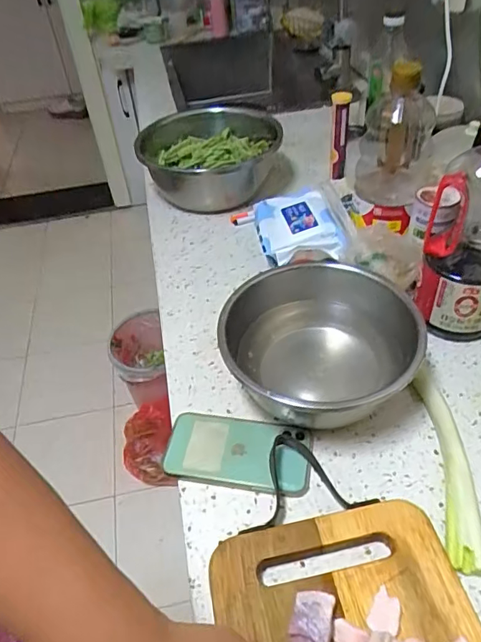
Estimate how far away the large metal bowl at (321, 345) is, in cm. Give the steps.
Edges: (217, 345), (427, 345)
Physical size ≈ 23.7 cm
Size in pixels = 427 − 217 = 210 px
Focal length ≈ 500 px
Distance = focal length × physical size ÷ size in pixels = 500 × 23.7 ÷ 210 = 56.4 cm
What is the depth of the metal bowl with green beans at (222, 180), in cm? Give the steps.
Edges: (133, 144), (281, 144)
Physical size ≈ 26.9 cm
Size in pixels = 281 − 133 = 148 px
Distance = focal length × physical size ÷ size in pixels = 500 × 26.9 ÷ 148 = 90.9 cm
